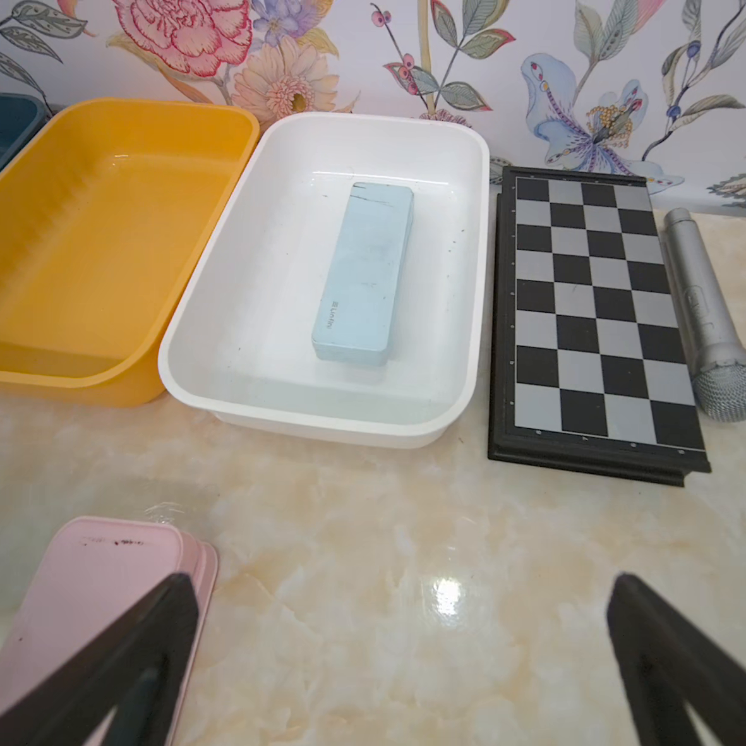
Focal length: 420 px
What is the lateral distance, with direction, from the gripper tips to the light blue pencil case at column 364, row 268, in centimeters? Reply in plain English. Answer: Close to 4.0 cm to the left.
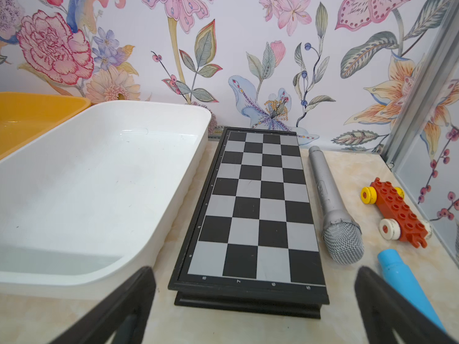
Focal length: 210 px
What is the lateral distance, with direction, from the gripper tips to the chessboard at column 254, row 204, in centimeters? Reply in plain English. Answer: Close to 0.4 cm to the left.
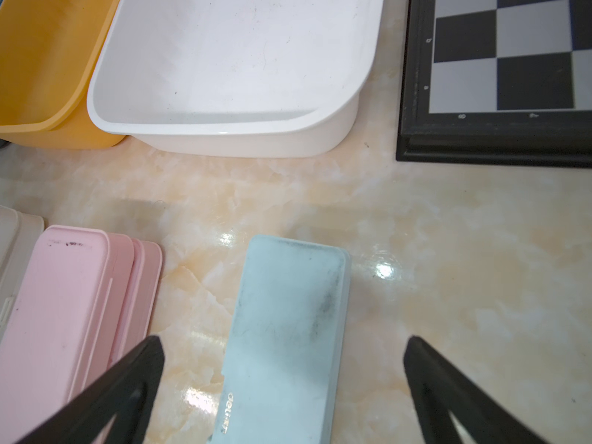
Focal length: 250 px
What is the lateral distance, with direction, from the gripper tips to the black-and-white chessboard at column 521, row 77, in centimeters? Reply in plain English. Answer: Close to 14.2 cm to the right.
